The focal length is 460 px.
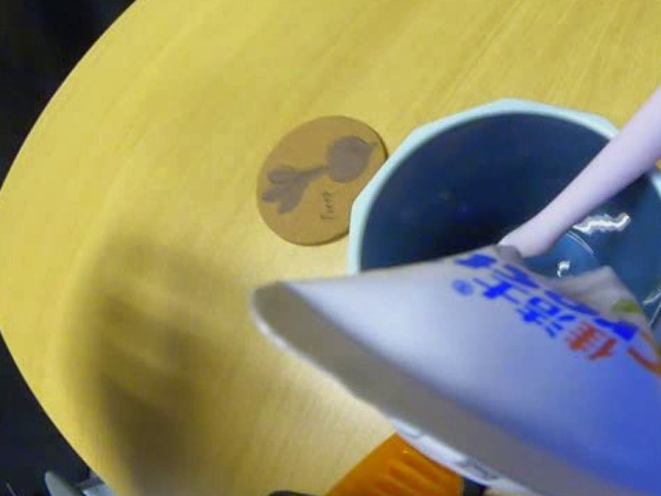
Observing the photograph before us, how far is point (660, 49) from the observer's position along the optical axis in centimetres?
17.8

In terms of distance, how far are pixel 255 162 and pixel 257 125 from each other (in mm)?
34

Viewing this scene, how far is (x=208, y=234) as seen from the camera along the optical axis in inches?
11.17

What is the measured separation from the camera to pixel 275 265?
251 mm

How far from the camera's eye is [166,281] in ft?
0.959

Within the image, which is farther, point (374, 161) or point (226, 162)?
point (226, 162)

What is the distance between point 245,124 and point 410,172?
22.5 centimetres

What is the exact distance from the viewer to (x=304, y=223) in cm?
24.6

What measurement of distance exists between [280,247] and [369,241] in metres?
0.155

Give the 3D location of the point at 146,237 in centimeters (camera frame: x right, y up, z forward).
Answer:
(-14.3, 0.4, 31.7)

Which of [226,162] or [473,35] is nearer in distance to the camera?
[473,35]

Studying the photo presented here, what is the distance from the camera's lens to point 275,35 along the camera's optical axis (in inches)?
12.96

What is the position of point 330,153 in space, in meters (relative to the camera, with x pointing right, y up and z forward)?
(-0.002, 0.061, 0.253)

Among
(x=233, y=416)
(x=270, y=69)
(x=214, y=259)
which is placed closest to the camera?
(x=233, y=416)

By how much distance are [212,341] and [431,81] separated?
21.8cm

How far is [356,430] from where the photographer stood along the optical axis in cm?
20.2

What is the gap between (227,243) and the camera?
0.897 feet

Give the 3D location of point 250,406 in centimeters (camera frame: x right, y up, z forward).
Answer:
(-5.3, -9.8, 23.5)

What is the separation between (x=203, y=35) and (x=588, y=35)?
35.1 cm

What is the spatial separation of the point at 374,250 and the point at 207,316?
0.624 ft

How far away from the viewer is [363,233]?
101mm

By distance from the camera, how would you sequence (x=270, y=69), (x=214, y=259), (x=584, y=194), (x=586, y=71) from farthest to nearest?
(x=270, y=69), (x=214, y=259), (x=586, y=71), (x=584, y=194)

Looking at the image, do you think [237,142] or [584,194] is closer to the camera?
[584,194]
